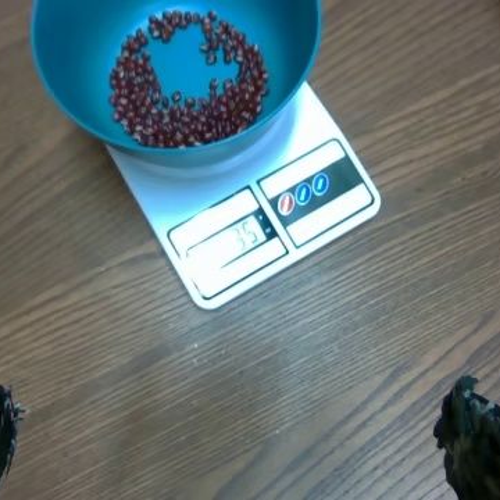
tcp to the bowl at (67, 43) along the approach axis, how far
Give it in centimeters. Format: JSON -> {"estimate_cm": 24.3}
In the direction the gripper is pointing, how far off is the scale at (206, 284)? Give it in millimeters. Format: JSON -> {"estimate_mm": 198}
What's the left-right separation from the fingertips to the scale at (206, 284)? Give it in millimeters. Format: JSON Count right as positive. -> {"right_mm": -18}
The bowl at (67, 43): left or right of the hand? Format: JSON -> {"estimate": "left"}
